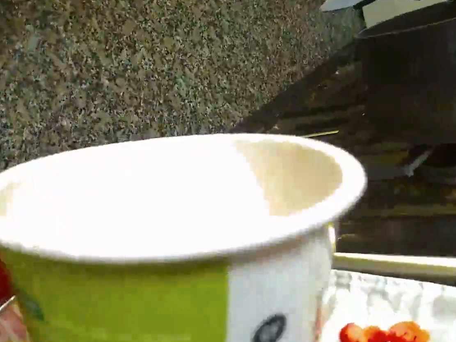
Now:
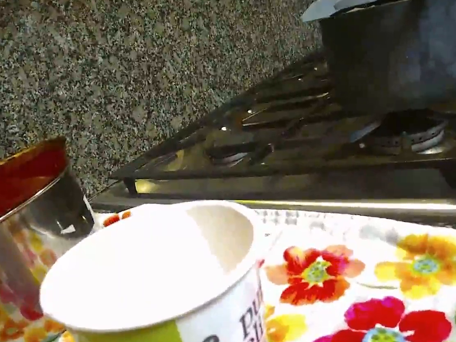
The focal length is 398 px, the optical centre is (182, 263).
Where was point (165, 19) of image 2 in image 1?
[173, 32]
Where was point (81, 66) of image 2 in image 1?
[86, 91]
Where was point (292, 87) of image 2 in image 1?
[317, 99]
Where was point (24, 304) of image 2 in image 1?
out of view
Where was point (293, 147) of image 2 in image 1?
hidden
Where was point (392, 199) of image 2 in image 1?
out of view
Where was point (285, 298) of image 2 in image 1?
out of view
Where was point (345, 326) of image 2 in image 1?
out of view
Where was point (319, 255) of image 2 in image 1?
[386, 341]
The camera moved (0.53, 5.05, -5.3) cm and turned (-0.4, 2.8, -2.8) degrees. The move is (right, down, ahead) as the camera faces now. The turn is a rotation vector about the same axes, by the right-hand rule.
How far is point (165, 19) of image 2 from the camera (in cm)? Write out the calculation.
Same point in image 1: (173, 32)
Lens distortion: too large to triangulate
Estimated depth ≈ 68.3 cm
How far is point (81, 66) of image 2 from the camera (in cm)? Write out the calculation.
Same point in image 1: (86, 91)
Lens distortion: too large to triangulate
Estimated depth ≈ 58.7 cm
